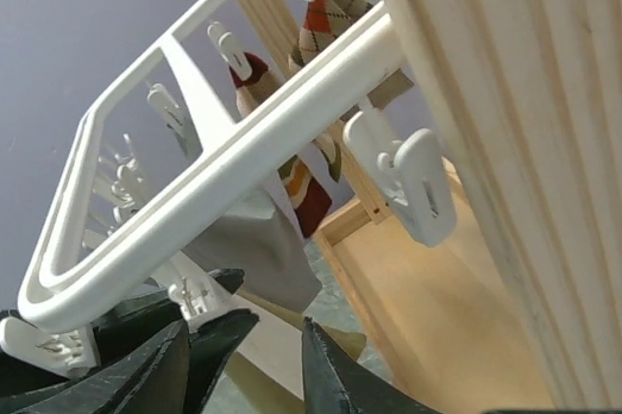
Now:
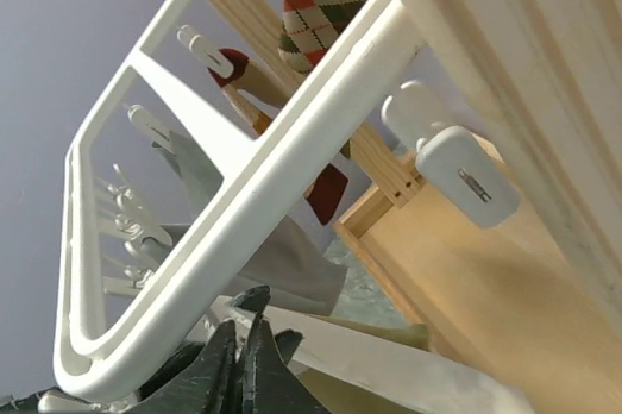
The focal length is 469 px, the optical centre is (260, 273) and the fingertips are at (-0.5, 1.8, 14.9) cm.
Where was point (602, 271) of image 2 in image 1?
[529, 302]
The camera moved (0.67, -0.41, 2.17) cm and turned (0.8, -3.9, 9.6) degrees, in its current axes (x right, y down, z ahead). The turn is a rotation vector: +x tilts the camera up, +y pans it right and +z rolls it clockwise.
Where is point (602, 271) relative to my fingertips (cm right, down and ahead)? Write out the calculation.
Match in image 1: (529, 302)
Lens distortion: small
Without the rotation = (529, 302) rotated by (-0.8, 3.9, -9.6) degrees = (575, 260)
Shift in x = 575 − 602 = -27 px
Pixels from centre = 575 − 260 = 315 px
Depth = (focal length × move right − pixels from centre × move ahead) / shift = (469 × 0.67 − 315 × 2.17) / (-27) = (314.23 − 683.55) / (-27) = -369.32 / (-27) = 13.7 cm
Right of the camera = (x − centre x) × depth / focal length = (602 − 260) × 13.7 / 469 = 10.0 cm
Down from the camera = (y − centre y) × depth / focal length = (271 − 273) × 13.7 / 469 = -0.1 cm
Offset = (right, down, depth) − fingertips = (10.0, -0.1, 13.7) − (-0.5, 1.8, 14.9) = (10.5, -1.9, -1.2) cm
Between the fingers? no
